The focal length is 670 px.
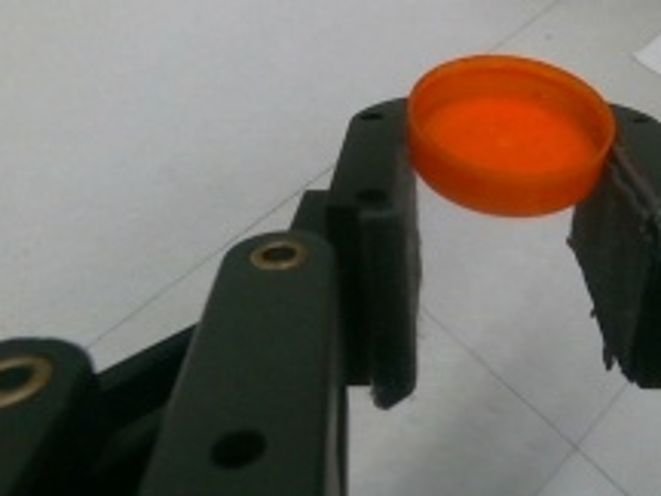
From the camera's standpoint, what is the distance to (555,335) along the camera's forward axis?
14.9cm

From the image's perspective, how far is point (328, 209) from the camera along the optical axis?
8.4 cm

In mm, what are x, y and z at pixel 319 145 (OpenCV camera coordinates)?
(-2, -28, 184)

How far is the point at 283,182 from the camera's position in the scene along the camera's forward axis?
17.9 cm

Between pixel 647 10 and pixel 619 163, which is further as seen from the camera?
pixel 647 10

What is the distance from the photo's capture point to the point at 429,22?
206 mm

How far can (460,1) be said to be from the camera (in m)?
0.21

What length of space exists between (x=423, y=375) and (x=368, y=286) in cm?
6.8

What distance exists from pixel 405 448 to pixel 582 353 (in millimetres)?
46

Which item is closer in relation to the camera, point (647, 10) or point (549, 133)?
point (549, 133)

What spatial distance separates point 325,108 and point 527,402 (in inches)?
3.89

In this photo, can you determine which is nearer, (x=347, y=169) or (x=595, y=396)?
(x=347, y=169)

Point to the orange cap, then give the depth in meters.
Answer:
[512,136], 0.103 meters

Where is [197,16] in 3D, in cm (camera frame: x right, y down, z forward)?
(-4.1, -7.2, 21.5)

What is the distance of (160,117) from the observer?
19.4 cm

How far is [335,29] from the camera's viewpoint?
208mm

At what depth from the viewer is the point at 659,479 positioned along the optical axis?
130 mm

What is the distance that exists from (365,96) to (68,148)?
81mm
